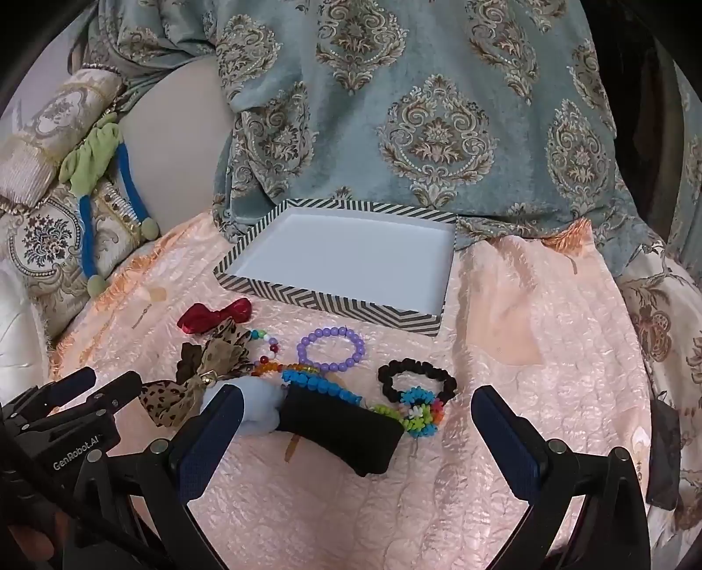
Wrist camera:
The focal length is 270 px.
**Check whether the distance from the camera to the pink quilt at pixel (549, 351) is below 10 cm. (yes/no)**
no

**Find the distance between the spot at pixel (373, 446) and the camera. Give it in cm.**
Its depth is about 18.0 cm.

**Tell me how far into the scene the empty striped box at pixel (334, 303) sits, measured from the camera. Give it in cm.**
The empty striped box at pixel (334, 303) sits about 30.9 cm away.

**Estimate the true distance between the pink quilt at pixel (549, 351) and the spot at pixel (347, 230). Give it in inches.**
About 14.2 in.

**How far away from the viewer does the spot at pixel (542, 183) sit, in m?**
Around 0.355 m.

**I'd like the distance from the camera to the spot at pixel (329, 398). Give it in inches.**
It's 8.3 in away.

